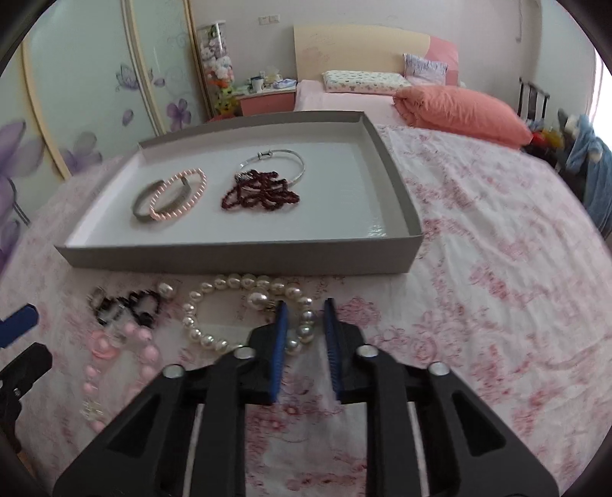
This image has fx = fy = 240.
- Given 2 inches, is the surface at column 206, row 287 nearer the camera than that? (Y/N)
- N
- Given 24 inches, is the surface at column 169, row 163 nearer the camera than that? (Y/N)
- Y
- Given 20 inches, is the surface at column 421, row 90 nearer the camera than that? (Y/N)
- N
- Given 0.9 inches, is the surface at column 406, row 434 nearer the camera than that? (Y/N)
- N
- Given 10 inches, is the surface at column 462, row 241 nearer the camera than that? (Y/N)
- Y
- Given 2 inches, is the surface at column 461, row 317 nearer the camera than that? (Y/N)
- N
